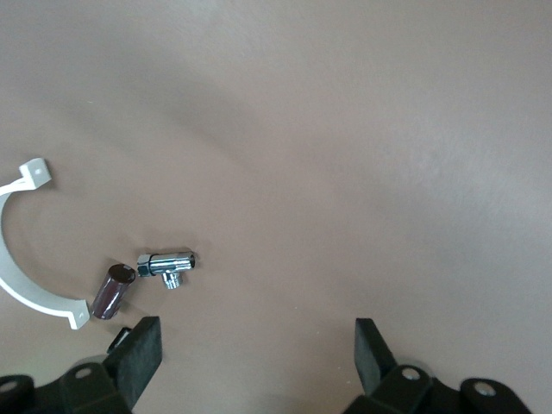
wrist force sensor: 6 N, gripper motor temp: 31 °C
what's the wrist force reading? 6 N
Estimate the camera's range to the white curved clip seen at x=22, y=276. About 39.5 cm.
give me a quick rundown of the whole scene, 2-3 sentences A plain, light greyish-beige surface fills most of the view. On the left are a white curved piece, a dark maroon cylinder and a shiny metal fitting. Two black gripper fingers come in from the bottom edge.
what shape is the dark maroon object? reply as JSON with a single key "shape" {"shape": "cylinder"}
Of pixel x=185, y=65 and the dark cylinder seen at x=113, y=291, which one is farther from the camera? The dark cylinder seen at x=113, y=291.
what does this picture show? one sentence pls A robot gripper's view of a few small parts lying on the left side of a mostly bare, pale surface.
